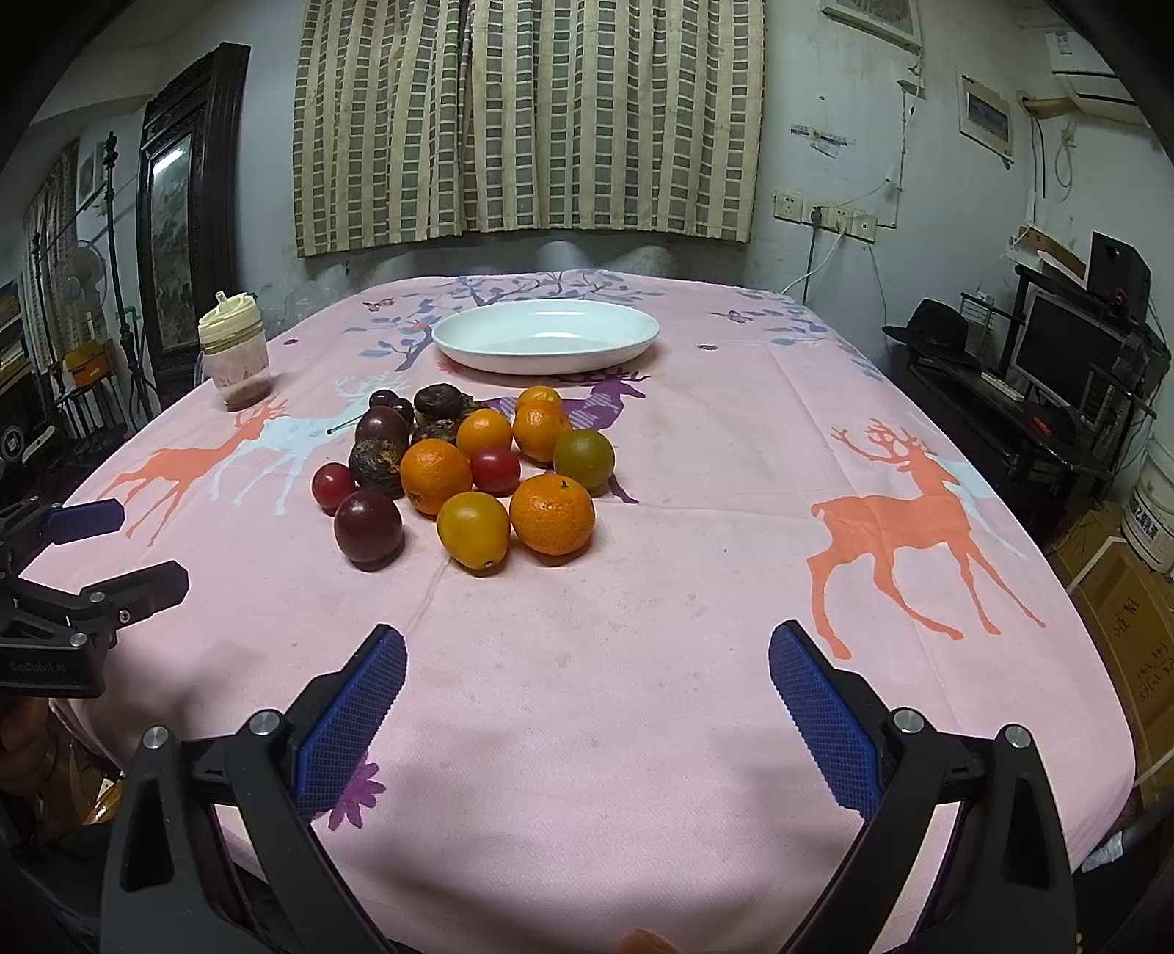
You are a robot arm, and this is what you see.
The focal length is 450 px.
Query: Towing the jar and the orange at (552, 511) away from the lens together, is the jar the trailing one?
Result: no
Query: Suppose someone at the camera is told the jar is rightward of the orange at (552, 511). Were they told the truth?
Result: no
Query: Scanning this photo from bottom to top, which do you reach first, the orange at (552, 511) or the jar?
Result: the orange
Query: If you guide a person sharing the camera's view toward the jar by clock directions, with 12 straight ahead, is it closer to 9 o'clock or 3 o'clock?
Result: 9 o'clock
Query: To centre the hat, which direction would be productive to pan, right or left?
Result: right
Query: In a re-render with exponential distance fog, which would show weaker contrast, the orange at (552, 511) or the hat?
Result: the hat
